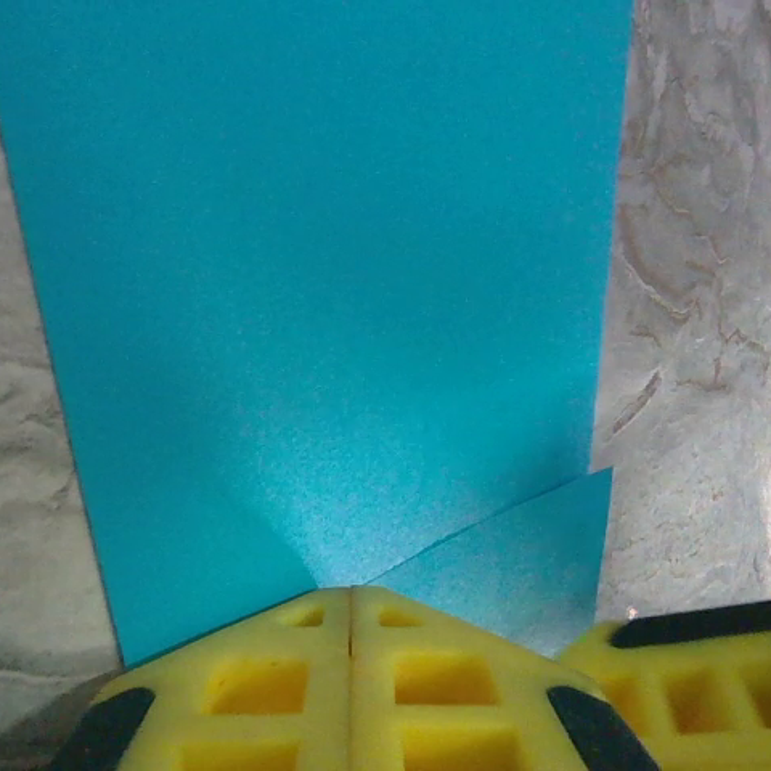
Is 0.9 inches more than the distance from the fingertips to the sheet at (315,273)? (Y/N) N
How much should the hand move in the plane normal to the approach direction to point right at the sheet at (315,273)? left 0.2 inches and up 2.0 inches
